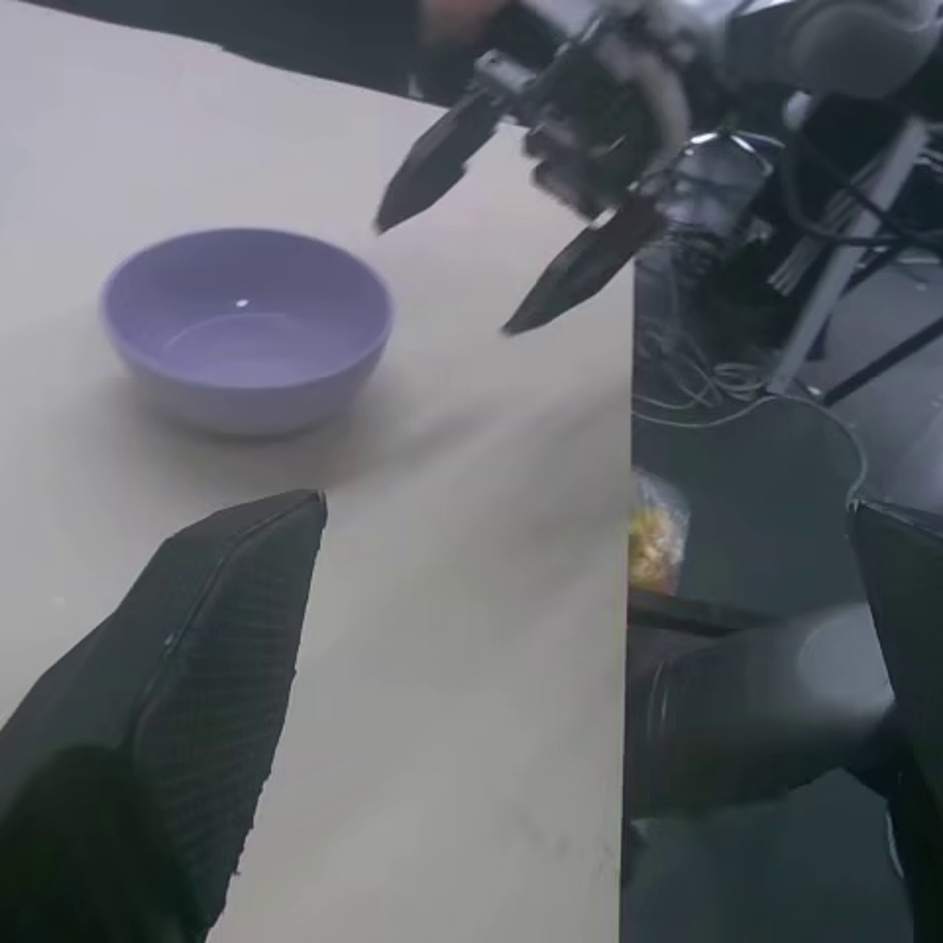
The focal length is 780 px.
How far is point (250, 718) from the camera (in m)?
0.076
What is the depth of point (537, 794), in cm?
30.0
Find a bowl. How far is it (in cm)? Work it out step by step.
Pixel: (250, 332)
Endpoints: (109, 332), (389, 332)
Size in pixels = 389 - 109 = 280 px
Real size ~ 13.4 cm
Distance = focal length * real size / size in pixels = 780 * 13.4 / 280 = 37.3 cm
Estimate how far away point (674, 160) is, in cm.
31.6
